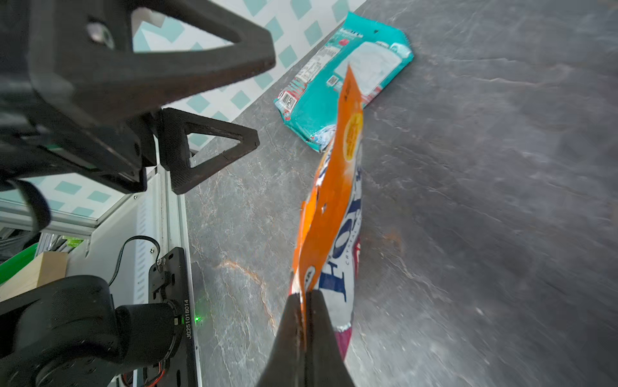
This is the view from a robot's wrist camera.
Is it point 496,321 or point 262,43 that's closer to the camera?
point 262,43
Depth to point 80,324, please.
approx. 0.184 metres
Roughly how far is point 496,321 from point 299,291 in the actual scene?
approx. 0.165 metres
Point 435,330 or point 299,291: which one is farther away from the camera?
point 435,330
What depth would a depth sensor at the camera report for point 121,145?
approx. 0.096 metres
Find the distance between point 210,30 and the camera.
approx. 0.097 metres
